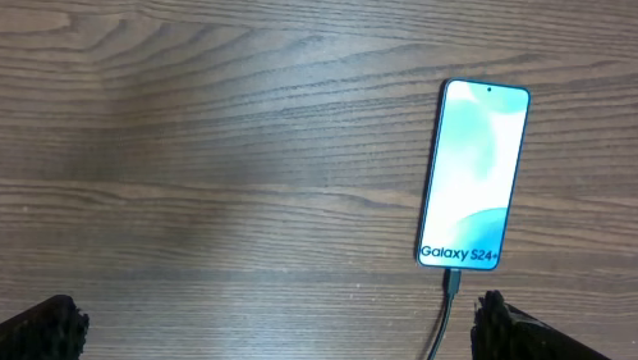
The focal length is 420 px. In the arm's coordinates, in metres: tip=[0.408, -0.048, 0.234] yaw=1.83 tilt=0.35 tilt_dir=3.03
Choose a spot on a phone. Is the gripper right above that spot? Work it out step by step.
Phone: at (485, 108)
Spot straight below the gripper: (242, 176)
Offset right in the picture ~ 0.196 m
Offset up in the picture ~ 0.056 m
Picture right, in the arm's axes = (cos(yaw), sin(yaw)) = (cos(1.83), sin(1.83)) = (-0.256, 0.967)
Picture up, in the arm's axes = (-sin(yaw), cos(yaw)) = (-0.967, -0.256)
Move = offset right * picture right + offset up * picture up = 0.196 * (-0.256, 0.967) + 0.056 * (-0.967, -0.256) = (-0.104, 0.175) m
Goal = tip + move = (0.408, -0.048) + (-0.104, 0.175) = (0.304, 0.127) m
Distance to move = sqrt((-0.104)**2 + 0.175**2) = 0.204 m
Lined up (within 0.02 m)? 0.204 >= 0.02, so no
